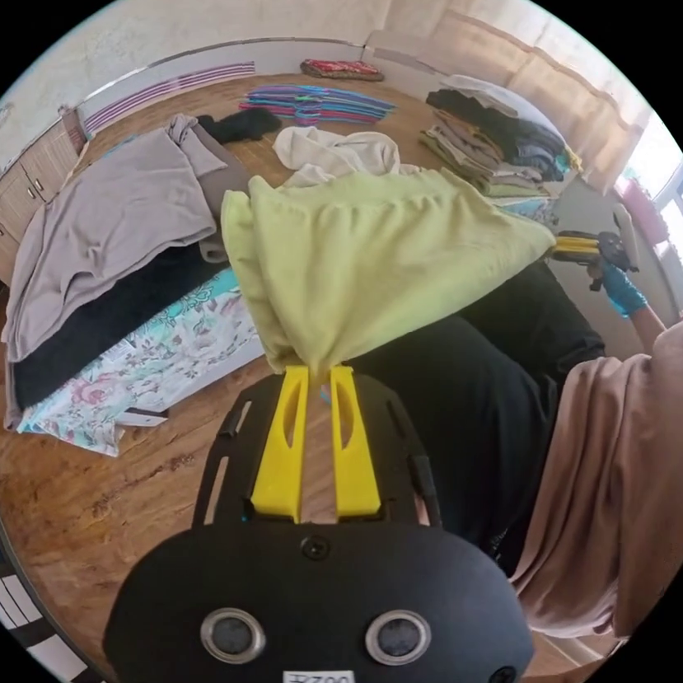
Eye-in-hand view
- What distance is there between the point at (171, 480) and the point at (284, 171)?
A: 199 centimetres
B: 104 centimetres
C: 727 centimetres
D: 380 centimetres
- B: 104 centimetres
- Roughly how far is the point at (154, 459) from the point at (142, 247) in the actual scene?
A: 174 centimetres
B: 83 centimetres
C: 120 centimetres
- B: 83 centimetres
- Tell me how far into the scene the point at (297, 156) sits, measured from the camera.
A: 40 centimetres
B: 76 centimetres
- A: 40 centimetres
